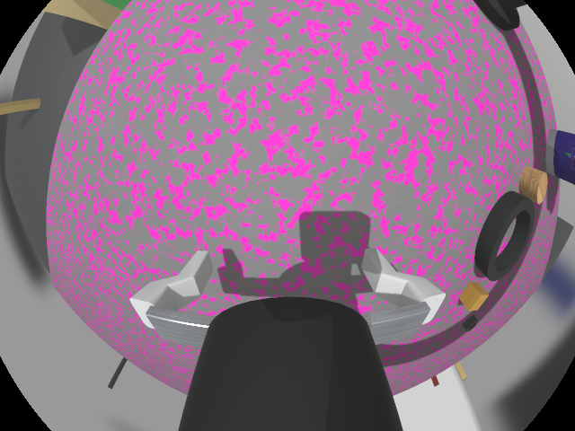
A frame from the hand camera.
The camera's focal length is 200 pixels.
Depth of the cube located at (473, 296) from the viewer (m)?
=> Close to 0.146 m.
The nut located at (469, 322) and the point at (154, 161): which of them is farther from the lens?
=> The farther one is the nut located at (469, 322).
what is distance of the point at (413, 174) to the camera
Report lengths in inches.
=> That's 4.7 in.
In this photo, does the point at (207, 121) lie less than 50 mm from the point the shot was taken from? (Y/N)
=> N
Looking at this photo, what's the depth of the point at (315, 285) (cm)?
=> Depth: 15.7 cm.
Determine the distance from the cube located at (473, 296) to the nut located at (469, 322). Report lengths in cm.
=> approx 10.6 cm
